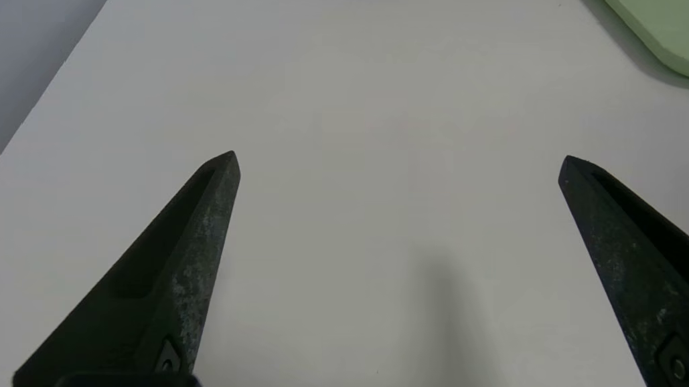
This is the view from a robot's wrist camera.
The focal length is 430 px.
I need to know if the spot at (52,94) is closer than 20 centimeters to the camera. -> no
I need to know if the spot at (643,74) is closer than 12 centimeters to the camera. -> no
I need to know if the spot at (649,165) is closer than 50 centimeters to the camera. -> yes
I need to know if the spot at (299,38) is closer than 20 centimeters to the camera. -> no
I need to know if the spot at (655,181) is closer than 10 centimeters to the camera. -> no
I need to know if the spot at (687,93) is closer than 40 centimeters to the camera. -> yes
